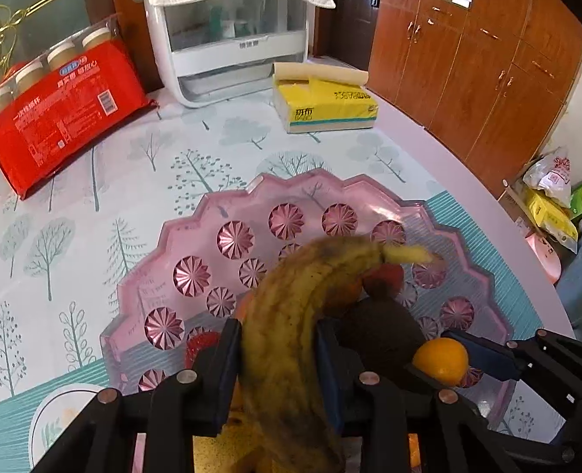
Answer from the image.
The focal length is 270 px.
(1) Depth estimate for the yellow tissue pack at column 323, row 104, please. Measure in mm.
Solution: Looks like 322 mm.
(2) Let me know how far beyond the spotted yellow banana at column 296, row 335 the white appliance at column 231, row 51 sits along the viewing direction. Measure in mm.
Solution: 230 mm more distance.
(3) The spot at pixel column 476, row 125 is how far from the camera, in mm?
Solution: Roughly 1245 mm.
(4) Give me the range from the camera to the pink plastic fruit tray at column 187, row 235. Measure in mm.
Solution: It's about 178 mm away.
(5) Which would the camera see as farther away: the spot at pixel column 477, row 105 or the spot at pixel column 199, row 399?
Solution: I'd go with the spot at pixel column 477, row 105.
(6) What is the depth value of the spot at pixel column 60, row 263, in mm?
Solution: Somewhere near 222 mm.
(7) Tell me whether the spot at pixel column 465, row 232 is closer to the camera than the spot at pixel column 363, row 200. Answer yes or no.
Solution: No.
